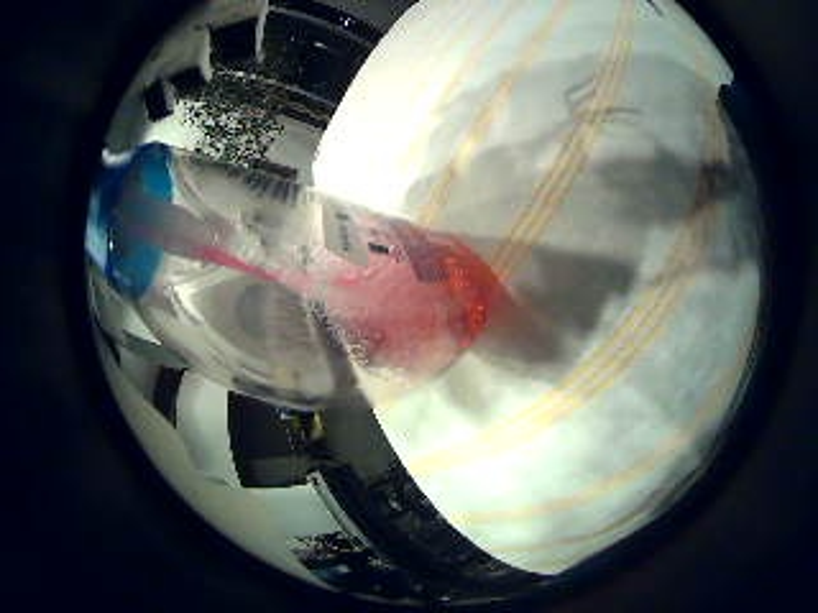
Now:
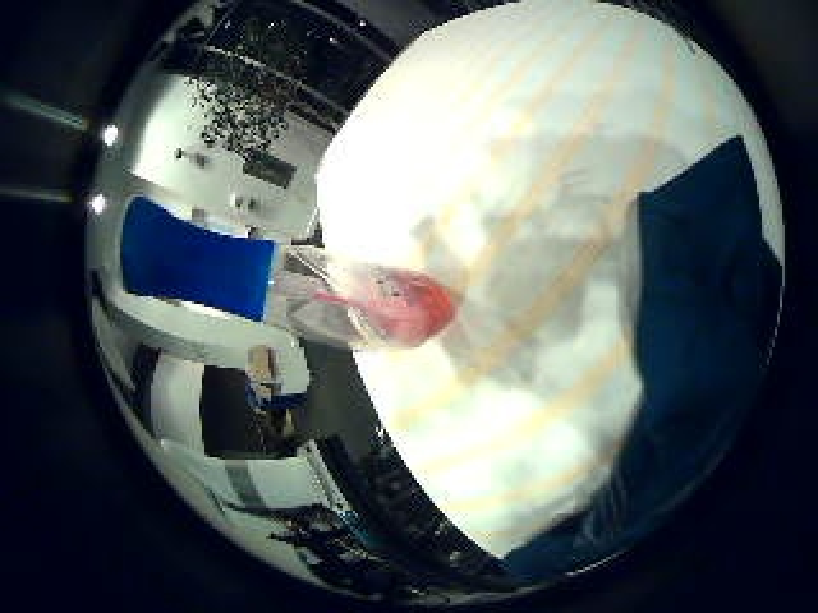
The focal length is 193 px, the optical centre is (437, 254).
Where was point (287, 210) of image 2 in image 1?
hidden
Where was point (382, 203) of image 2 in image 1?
[376, 164]
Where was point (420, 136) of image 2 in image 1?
[416, 83]
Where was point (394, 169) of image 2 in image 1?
[389, 124]
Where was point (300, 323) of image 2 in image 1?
moved
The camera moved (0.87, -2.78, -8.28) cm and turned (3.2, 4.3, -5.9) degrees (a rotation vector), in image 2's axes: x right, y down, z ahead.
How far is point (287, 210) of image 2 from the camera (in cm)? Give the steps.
Match in image 1: hidden, so can't triangulate
Depth by eye ≈ 213.8 cm
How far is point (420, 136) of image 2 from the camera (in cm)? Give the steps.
Match in image 1: (416, 83)
Lens distortion: too large to triangulate
Depth by eye ≈ 31.8 cm
